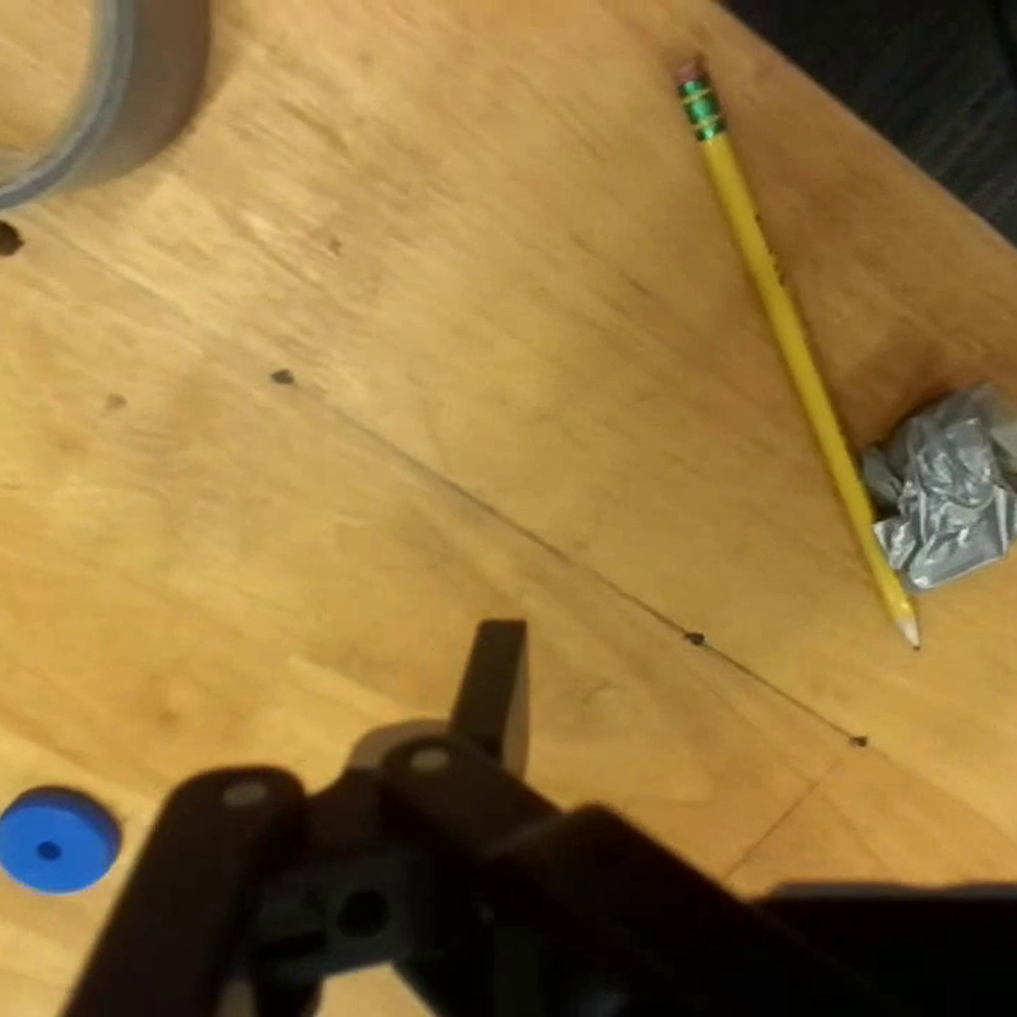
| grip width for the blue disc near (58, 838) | 0.038 m |
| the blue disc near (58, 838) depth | 0.339 m |
